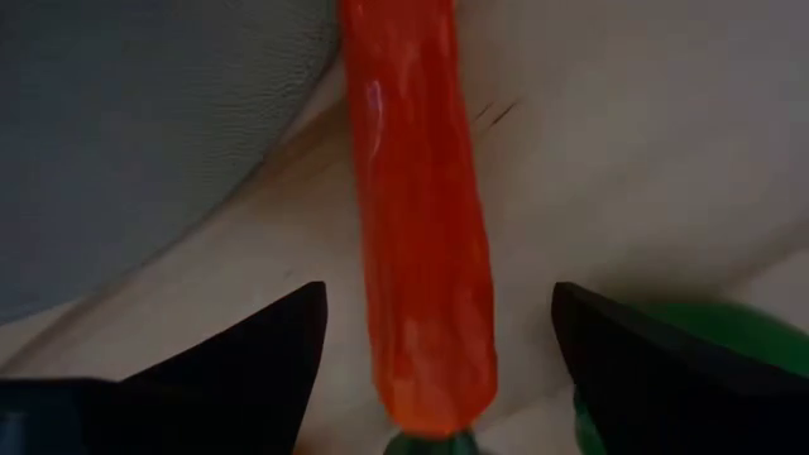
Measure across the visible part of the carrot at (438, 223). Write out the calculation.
Real span ~ 3.1 cm
Edges: (361, 231), (483, 220)
Apparent span = sqrt((483 - 361)**2 + (231 - 220)**2) = 122 px
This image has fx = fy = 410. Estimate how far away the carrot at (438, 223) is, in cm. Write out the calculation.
Depth = focal length * real span / apparent span = 410 * 3.1 / 122 = 10.4 cm
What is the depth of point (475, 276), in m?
0.104
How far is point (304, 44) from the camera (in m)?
0.103
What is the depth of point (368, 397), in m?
0.160
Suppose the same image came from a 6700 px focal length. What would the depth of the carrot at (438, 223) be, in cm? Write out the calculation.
Depth = focal length * real span / apparent span = 6700 * 3.1 / 122 = 170.2 cm
